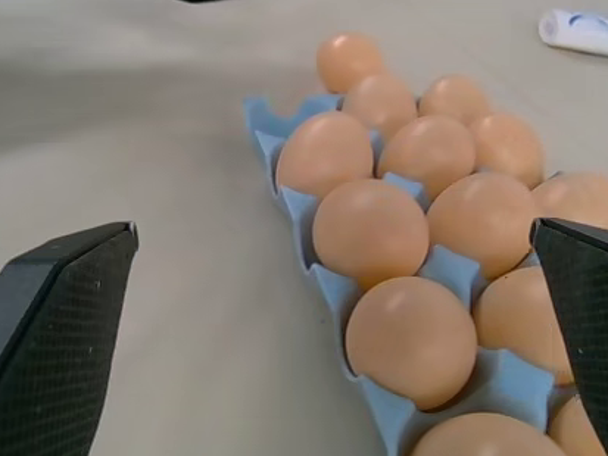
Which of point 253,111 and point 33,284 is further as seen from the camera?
point 253,111

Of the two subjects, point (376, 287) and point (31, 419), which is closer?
point (31, 419)

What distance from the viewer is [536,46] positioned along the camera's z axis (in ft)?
1.792

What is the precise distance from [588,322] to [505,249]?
129 mm

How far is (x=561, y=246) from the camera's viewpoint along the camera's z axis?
3.73 inches

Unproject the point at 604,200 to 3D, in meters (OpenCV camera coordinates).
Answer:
(0.123, -0.011, 0.237)

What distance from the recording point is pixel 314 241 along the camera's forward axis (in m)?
0.223

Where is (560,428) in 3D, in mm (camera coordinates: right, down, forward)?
(76, 60, 175)

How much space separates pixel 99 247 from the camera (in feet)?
0.289

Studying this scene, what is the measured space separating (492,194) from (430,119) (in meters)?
0.056

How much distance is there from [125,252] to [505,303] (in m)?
0.133

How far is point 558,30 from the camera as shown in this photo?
54.1cm

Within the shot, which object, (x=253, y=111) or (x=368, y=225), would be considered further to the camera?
(x=253, y=111)

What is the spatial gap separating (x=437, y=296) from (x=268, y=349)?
78 mm

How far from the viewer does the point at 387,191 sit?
8.41 inches

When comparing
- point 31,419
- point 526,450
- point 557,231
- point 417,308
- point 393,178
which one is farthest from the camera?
point 393,178

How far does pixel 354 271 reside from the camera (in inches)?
8.27

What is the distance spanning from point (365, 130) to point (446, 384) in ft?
0.430

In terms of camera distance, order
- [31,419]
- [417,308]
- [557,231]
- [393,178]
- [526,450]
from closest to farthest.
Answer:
[31,419], [557,231], [526,450], [417,308], [393,178]

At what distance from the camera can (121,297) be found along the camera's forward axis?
9.8 cm

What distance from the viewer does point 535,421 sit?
164mm

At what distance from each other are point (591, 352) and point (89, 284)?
7.2cm

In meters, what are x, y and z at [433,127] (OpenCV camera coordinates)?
(0.056, -0.044, 0.251)
